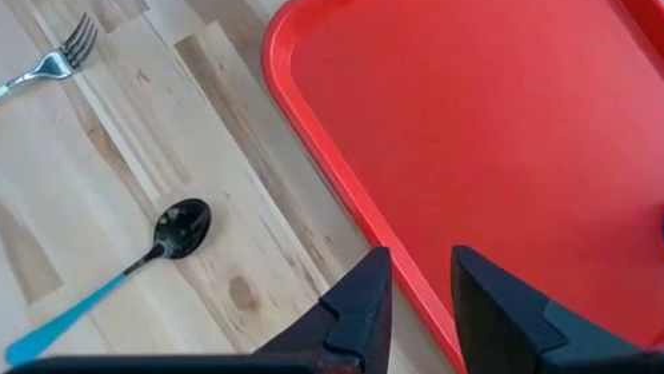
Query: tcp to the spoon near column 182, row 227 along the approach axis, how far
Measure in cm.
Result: Roughly 22.4 centimetres ahead of the tips.
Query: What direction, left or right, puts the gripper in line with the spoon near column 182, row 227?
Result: Easy: left.
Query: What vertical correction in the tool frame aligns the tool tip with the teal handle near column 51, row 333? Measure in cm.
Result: It's 18.0 centimetres down.
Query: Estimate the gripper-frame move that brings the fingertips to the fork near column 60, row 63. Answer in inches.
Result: It's 11.7 inches to the left, 1.1 inches up and 11.7 inches forward.
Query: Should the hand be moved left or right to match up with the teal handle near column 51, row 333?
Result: It's left for the teal handle near column 51, row 333.
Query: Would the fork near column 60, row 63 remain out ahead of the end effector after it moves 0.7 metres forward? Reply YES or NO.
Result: NO
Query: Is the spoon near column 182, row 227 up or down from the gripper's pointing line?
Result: Shift down.
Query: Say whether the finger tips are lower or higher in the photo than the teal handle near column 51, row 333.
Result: In the photo, the finger tips appear higher than the teal handle near column 51, row 333.
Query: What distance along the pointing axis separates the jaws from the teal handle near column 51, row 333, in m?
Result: 0.194 metres or so.
